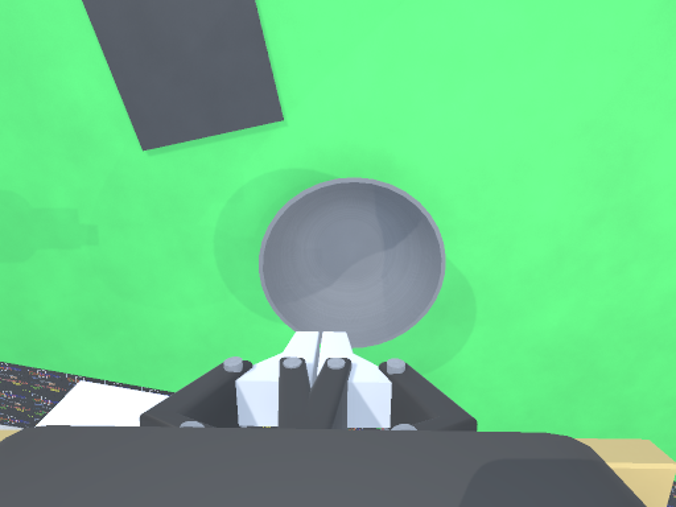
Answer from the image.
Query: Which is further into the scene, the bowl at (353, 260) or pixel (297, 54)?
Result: bowl at (353, 260)
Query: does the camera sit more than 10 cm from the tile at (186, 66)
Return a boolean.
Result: true
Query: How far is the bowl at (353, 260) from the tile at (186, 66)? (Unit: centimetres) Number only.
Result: 18.1
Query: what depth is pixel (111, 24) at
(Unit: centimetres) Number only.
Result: 20.9
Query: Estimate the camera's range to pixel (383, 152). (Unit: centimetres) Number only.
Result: 24.2
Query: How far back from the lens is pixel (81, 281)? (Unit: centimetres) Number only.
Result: 28.0
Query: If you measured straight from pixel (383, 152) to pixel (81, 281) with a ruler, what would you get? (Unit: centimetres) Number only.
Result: 27.6
